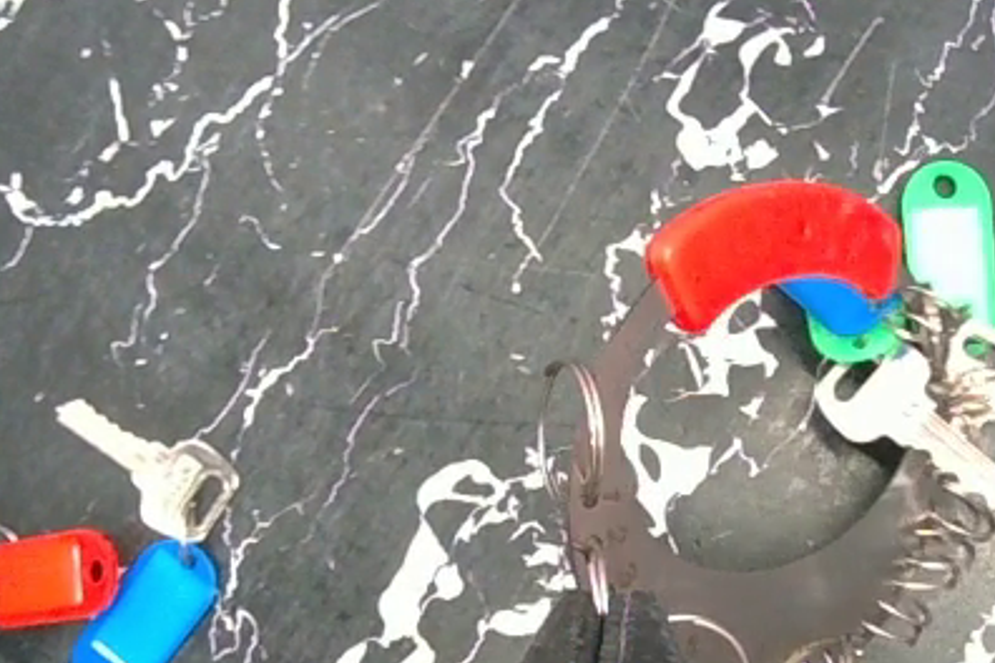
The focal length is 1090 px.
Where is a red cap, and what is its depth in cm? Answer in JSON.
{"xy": [772, 249], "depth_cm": 18.0}
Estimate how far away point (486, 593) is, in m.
0.28
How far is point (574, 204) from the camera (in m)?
0.28
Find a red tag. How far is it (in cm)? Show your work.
Location: (46, 578)
Edges: (42, 536), (56, 623)
Size in pixels = sqrt((56 - 42)^2 + (623 - 536)^2) = 88 px
Actual size ≈ 2.2 cm
Distance from the camera = focal length * actual size / size in pixels = 1090 * 2.2 / 88 = 27.2 cm
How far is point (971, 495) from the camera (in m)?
0.26
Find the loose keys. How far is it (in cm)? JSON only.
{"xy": [162, 475], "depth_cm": 28.1}
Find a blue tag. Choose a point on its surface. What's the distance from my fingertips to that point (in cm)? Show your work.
Where the fingertips would meet: at (605, 615), depth ≈ 14.9 cm
Blue tag: at (141, 621), depth ≈ 27.7 cm
Forward = object depth - fingertip depth = 27.7 - 14.9 = 12.8 cm
Right of the fingertips ≈ -12.5 cm
Down from the fingertips ≈ 1.7 cm
Distance = sqrt(forward^2 + right^2 + down^2) = sqrt(12.8^2 + (-12.5)^2 + 1.7^2) = 18.0 cm
